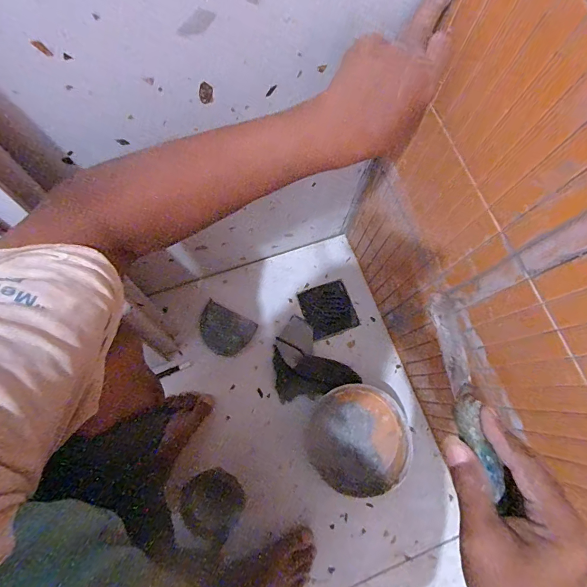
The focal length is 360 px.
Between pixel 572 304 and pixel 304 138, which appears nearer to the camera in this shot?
pixel 304 138

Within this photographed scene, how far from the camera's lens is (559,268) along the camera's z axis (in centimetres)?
30.4

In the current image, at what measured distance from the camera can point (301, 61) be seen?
0.342 meters

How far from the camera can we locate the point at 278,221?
657 mm

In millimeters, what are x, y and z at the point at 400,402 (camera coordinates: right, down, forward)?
(215, 219, 725)

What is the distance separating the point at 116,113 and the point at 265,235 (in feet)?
1.280

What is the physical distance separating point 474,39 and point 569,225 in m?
0.186

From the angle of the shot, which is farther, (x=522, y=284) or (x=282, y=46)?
(x=522, y=284)

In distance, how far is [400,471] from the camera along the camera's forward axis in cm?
68.3

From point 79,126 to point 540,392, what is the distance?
20.86 inches

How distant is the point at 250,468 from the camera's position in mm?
689

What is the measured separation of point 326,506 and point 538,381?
47.1 cm

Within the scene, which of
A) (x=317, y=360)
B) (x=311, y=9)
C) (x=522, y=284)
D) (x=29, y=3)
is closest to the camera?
(x=29, y=3)

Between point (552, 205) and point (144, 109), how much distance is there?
0.364 metres

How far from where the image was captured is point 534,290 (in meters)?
0.342

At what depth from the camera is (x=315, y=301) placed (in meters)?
0.797

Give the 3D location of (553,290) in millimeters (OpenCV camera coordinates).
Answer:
(232, -3, 320)

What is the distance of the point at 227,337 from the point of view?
75.2 centimetres

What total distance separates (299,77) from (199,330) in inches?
20.91

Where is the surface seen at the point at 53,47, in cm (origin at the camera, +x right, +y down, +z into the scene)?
(-17.1, -17.5, 25.5)

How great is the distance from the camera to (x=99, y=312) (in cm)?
24.9

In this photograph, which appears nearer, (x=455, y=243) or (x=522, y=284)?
(x=522, y=284)

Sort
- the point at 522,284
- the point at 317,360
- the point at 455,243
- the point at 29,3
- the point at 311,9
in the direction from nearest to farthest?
the point at 29,3 < the point at 311,9 < the point at 522,284 < the point at 455,243 < the point at 317,360
